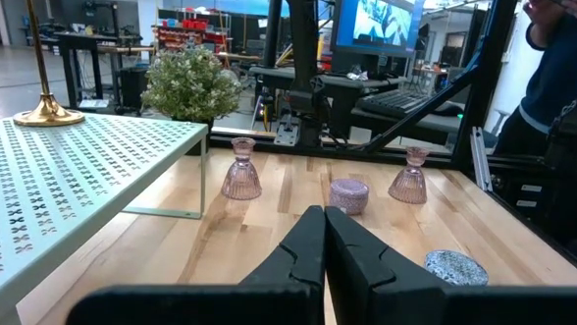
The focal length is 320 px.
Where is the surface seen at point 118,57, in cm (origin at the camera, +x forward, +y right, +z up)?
(341.9, -182.0, 112.4)

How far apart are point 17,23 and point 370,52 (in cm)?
525.7

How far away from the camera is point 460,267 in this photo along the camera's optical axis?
316 millimetres

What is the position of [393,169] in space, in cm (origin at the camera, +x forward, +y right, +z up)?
(66.1, 21.9, -1.4)

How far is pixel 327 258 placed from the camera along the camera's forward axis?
8.8 cm

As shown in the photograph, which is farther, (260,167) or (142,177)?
(260,167)

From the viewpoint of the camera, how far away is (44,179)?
0.23 metres

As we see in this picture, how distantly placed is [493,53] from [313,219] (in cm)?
72.7

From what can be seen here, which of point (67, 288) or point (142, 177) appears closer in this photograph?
point (142, 177)

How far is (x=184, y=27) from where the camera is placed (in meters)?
3.65

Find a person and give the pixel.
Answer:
(566, 73)

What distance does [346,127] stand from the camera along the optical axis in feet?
3.30

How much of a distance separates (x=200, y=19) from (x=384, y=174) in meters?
3.70

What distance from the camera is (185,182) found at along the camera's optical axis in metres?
0.53

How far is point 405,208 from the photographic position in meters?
0.52

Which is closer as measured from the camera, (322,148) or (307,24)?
(307,24)

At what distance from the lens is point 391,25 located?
1.22m

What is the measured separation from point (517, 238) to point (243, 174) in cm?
42.2
